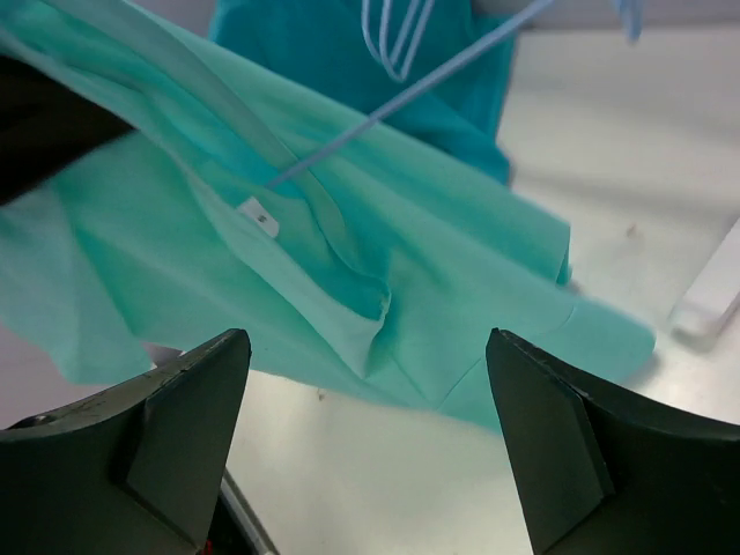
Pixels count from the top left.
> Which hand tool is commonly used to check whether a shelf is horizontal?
A spirit level
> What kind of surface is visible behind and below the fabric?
A plain, pale, smooth surface
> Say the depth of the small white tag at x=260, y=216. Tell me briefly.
In camera coordinates, the small white tag at x=260, y=216 has a depth of 9.5 in.
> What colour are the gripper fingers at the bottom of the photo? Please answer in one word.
Black
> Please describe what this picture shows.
A teal garment on a blue hanger hangs in front of a pale surface, with the two dark fingers of a gripper visible at the bottom of the view.
